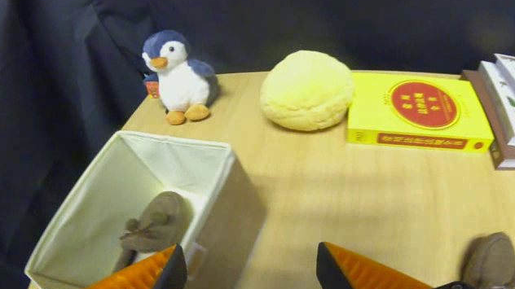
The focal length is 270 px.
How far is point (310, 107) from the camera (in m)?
0.402
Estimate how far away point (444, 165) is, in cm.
33.2
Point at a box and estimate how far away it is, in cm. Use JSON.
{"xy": [413, 111], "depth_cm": 38.2}
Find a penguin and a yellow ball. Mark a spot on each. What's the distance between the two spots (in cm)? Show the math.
Penguin: at (188, 87), depth ~ 52.5 cm
Yellow ball: at (308, 85), depth ~ 39.2 cm
Gap across the image ~ 21.5 cm
Depth gap = 52.5 - 39.2 = 13.3 cm
Total distance = sqrt(gap across the image**2 + depth gap**2) = sqrt(21.5**2 + 13.3**2) = 25.3 cm
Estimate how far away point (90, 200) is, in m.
0.288
